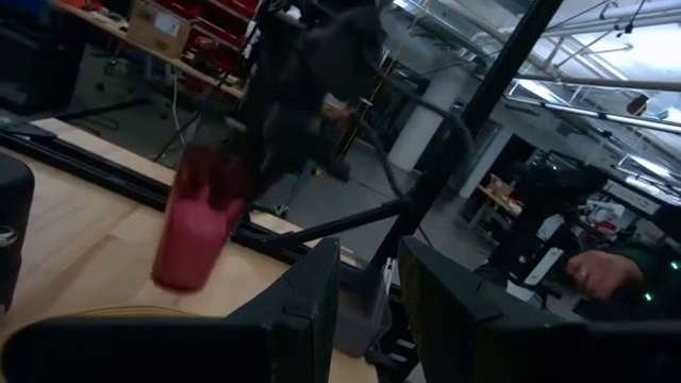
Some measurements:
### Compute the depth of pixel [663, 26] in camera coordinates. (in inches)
around 151.9 in

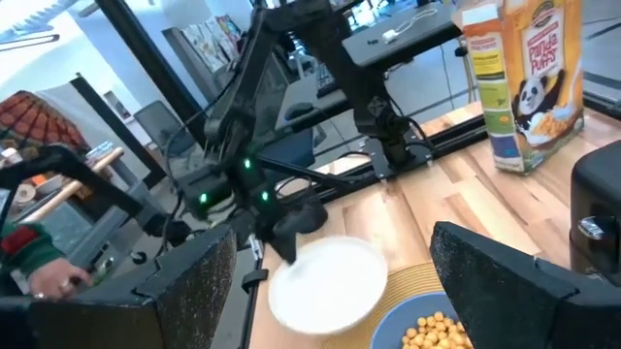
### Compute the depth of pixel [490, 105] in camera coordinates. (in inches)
around 20.1 in

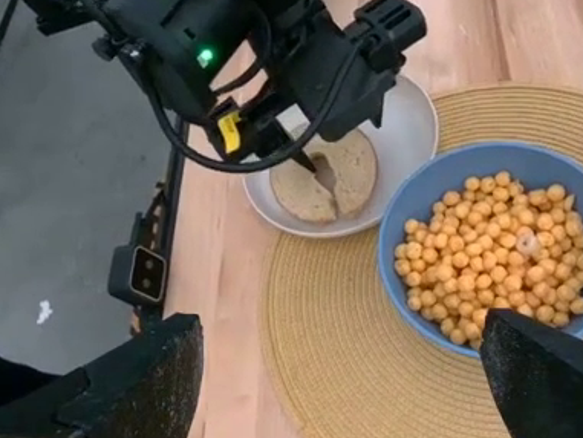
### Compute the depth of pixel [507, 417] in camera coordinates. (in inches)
around 3.9 in

